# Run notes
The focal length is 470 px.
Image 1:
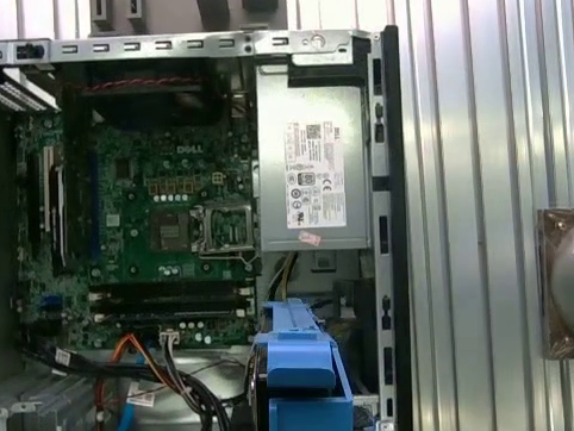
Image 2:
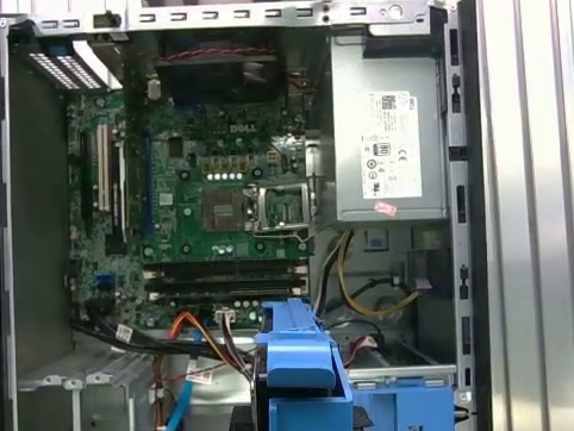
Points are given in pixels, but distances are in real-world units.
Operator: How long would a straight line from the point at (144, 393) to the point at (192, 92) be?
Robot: 0.256 m
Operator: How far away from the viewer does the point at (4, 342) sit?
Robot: 0.314 m
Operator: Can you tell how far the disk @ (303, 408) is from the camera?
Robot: 0.114 m
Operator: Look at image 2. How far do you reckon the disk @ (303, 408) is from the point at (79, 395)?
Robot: 0.276 m
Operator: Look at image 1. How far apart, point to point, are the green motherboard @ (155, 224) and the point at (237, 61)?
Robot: 0.201 m
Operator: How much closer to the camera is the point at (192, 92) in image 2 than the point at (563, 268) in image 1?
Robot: 0.079 m
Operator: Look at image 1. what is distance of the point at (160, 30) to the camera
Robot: 0.506 m
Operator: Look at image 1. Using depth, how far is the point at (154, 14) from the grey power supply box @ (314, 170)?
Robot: 0.291 m
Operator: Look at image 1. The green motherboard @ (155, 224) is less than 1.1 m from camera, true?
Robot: yep
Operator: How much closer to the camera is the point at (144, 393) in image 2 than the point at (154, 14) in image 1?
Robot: 0.133 m
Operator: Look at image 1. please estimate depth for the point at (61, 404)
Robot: 0.349 m
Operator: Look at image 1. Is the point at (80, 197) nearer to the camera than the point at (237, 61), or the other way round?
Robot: the point at (237, 61)
